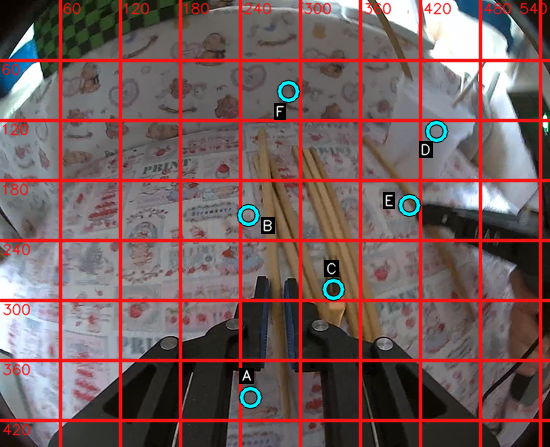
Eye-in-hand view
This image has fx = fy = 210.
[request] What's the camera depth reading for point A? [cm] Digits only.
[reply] 9
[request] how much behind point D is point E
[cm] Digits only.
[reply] 4
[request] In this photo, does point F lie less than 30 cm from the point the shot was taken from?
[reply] Yes.
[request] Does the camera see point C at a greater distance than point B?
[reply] No.
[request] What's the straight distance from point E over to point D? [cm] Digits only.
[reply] 8
